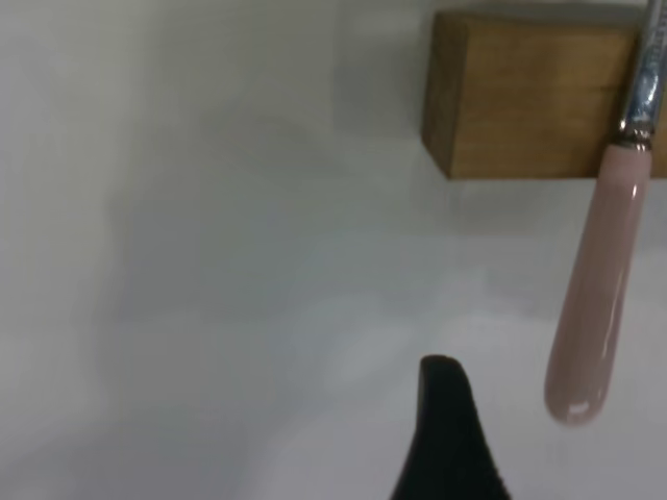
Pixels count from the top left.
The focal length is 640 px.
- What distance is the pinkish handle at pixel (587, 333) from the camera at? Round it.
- approximately 13 centimeters
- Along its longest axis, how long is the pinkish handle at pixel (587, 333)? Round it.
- approximately 6 centimeters
